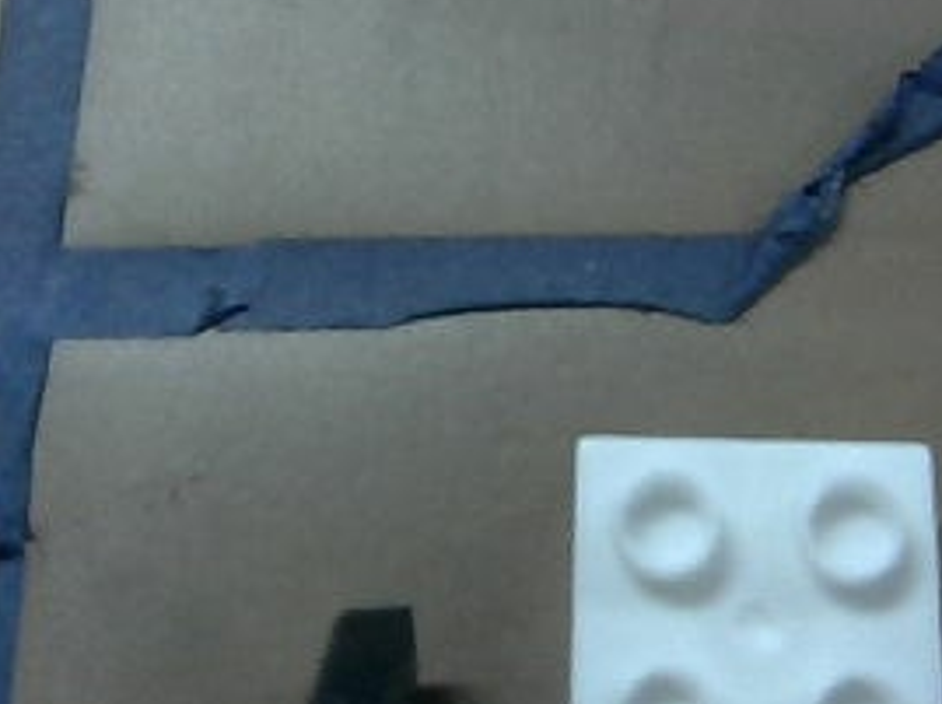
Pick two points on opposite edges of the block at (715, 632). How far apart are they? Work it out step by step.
Actual size: about 3.1 cm
Edges: (576, 629), (940, 638)
Size in pixels = sqrt((940 - 576)^2 + (638 - 629)^2) = 364 px
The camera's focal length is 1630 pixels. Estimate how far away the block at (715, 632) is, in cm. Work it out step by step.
Depth = focal length * actual size / size in pixels = 1630 * 3.1 / 364 = 13.9 cm
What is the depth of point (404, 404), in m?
0.169
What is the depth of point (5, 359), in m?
0.172
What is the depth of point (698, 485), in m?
0.143
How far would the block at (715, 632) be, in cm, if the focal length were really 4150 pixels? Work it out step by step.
Depth = focal length * actual size / size in pixels = 4150 * 3.1 / 364 = 35.3 cm
